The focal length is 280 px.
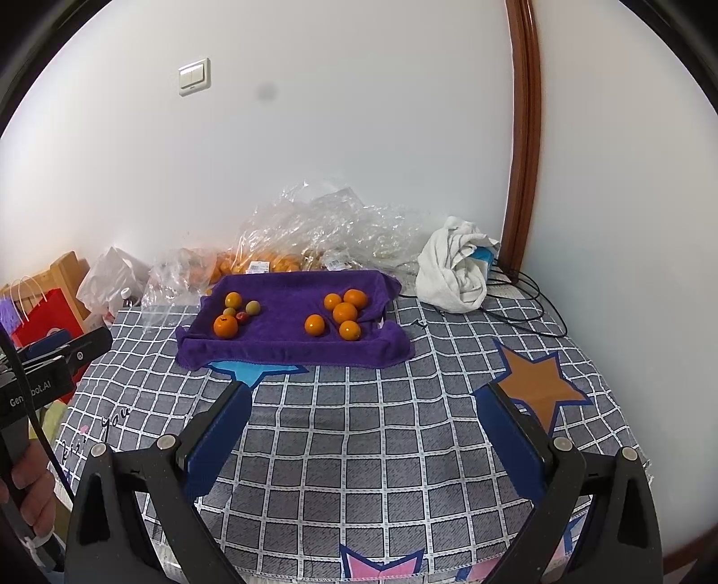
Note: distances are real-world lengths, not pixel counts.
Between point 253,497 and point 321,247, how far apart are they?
50.5cm

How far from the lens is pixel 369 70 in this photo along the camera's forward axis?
1.467 ft

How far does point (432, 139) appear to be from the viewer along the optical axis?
548 mm

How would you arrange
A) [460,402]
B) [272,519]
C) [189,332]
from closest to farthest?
[272,519], [460,402], [189,332]

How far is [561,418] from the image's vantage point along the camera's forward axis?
281 millimetres

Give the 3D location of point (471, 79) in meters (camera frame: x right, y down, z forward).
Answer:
(0.253, -0.536, 0.454)

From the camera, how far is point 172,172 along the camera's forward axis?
0.527 m

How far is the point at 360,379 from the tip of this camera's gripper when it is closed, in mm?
247

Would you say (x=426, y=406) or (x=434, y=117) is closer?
(x=426, y=406)

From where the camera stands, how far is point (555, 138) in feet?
1.391

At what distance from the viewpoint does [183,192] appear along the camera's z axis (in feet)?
1.842

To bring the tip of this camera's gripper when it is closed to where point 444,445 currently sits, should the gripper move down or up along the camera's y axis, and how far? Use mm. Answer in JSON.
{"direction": "down", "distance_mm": 119}

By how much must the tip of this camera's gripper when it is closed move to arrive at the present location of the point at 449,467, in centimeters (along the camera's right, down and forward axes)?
(9.0, 13.6, 12.1)

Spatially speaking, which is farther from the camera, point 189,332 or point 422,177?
point 422,177

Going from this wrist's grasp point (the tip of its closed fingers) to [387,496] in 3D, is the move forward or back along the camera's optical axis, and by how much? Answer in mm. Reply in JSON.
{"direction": "forward", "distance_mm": 104}

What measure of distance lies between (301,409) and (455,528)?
0.759 feet

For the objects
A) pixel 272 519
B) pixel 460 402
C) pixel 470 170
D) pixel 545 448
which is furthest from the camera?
pixel 470 170

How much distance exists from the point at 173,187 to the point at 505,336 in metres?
0.834

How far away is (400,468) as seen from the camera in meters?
0.257

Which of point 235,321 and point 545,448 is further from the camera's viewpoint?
point 235,321

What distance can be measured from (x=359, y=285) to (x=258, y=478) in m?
0.383

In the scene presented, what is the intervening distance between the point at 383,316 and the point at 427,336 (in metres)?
0.079

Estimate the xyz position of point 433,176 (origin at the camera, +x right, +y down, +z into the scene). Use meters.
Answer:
(0.166, -0.312, 0.599)

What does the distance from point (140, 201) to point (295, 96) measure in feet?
1.689

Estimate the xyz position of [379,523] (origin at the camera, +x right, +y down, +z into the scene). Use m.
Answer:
(0.015, 0.214, 0.211)

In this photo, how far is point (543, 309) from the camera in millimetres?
498

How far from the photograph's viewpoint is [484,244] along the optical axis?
0.517 m
